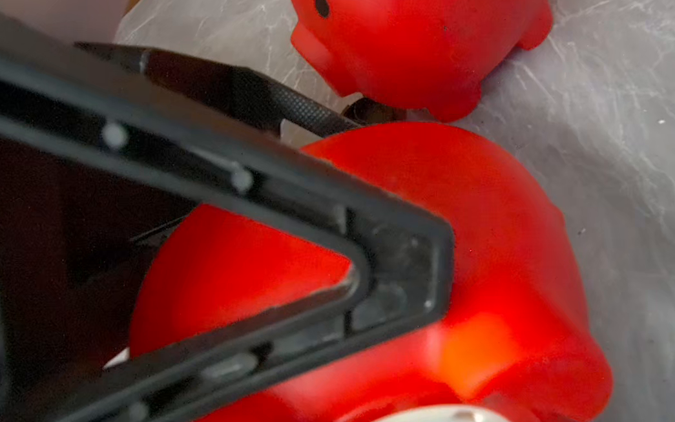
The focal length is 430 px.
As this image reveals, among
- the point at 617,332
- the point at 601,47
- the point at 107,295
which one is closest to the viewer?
the point at 107,295

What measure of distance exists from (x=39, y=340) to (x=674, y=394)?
0.153 metres

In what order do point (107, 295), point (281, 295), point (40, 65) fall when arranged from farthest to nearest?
point (107, 295), point (281, 295), point (40, 65)

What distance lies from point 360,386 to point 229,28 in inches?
14.43

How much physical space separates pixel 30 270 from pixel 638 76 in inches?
7.93

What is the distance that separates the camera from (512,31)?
0.566ft

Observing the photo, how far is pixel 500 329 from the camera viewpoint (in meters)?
0.065

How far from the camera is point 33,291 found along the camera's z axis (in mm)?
71

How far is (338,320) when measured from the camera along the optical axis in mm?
67

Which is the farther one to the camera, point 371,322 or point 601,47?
point 601,47

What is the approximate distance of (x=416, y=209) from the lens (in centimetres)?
6.3

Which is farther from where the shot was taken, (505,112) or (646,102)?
(505,112)

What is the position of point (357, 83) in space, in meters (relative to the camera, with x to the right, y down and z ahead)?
(0.010, -0.050, 0.187)

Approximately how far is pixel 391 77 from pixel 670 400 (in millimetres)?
143

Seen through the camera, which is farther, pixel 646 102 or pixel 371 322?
pixel 646 102

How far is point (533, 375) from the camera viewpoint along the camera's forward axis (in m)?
0.064

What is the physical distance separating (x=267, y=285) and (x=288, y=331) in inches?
0.64

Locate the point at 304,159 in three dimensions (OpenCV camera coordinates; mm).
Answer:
(-4, -7, 63)

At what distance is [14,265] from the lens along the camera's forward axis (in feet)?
0.222

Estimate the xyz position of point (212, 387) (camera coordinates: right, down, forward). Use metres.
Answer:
(-0.017, 0.024, 0.068)

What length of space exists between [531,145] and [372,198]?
0.473ft

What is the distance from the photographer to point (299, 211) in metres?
0.065

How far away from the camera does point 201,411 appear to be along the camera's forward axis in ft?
0.223
